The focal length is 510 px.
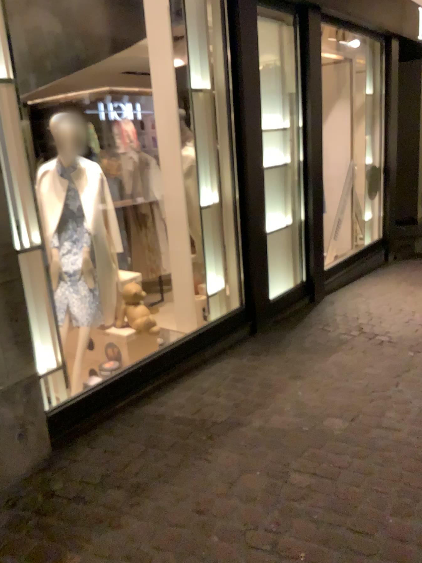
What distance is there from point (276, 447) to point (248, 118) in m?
2.28

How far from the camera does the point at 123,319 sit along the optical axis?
12.0 ft

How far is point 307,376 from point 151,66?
2.61 metres

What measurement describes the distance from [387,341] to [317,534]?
6.88ft

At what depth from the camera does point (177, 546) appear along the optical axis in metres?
1.83

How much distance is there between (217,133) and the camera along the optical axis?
12.3 feet

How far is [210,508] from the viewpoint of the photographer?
79.8 inches

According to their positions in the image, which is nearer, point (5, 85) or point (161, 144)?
point (5, 85)

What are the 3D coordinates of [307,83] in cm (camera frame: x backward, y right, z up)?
(-429, 82, 168)

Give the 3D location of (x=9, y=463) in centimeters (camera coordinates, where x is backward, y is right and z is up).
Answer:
(-218, -86, -78)

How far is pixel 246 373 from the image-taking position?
326 centimetres

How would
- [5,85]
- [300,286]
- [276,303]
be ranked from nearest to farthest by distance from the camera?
[5,85] < [276,303] < [300,286]

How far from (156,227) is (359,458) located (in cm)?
316

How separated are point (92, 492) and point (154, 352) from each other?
1.13 m

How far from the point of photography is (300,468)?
89.1 inches

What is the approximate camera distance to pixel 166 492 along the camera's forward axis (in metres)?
2.14

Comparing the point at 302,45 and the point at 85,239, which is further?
the point at 302,45

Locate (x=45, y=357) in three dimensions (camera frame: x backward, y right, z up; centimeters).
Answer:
(-234, -76, -35)

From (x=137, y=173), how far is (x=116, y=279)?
59.5 inches

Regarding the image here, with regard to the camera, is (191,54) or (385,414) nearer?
(385,414)

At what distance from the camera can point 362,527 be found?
6.24 feet

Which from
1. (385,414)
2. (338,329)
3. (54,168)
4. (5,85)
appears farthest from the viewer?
(338,329)

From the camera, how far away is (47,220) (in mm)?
3356
